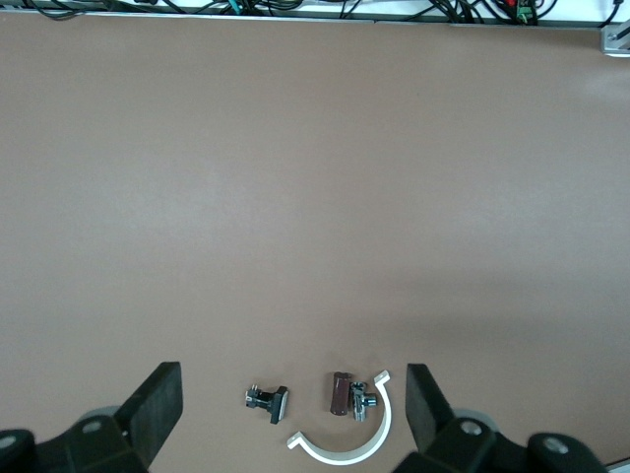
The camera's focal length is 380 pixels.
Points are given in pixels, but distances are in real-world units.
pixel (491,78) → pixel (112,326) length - 74.9 cm.
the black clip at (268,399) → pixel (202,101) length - 49.7 cm.
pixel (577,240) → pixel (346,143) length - 41.7 cm.
